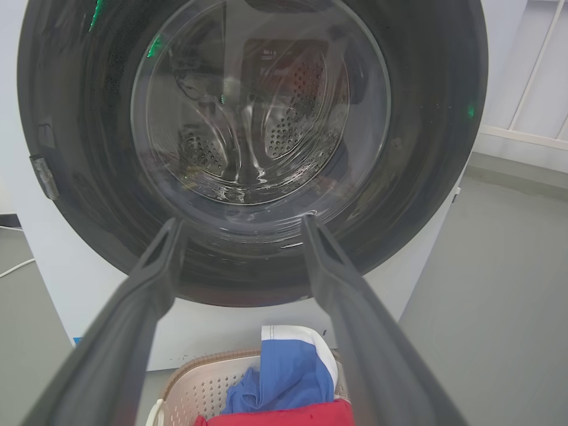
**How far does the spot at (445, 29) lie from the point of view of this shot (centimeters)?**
28.9cm

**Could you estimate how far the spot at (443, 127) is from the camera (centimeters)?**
34.7cm

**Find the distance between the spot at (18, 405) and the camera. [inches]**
18.5in

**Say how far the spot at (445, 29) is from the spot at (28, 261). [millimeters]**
1083mm

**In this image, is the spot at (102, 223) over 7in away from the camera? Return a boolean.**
true

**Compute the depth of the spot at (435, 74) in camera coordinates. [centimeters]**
31.7cm

